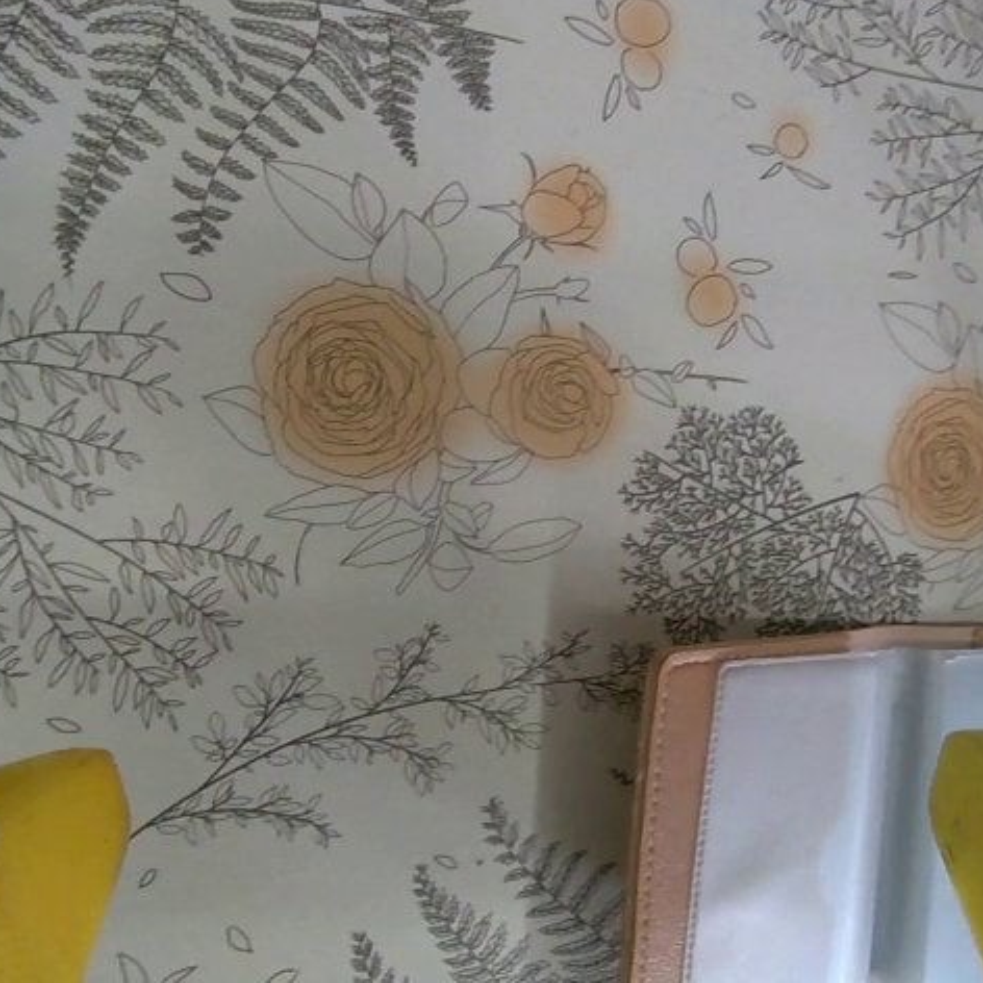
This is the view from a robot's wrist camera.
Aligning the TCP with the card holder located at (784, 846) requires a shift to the right.
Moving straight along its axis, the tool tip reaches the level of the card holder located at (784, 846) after 6.1 cm.
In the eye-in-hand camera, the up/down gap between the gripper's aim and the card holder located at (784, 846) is 8.3 cm down.
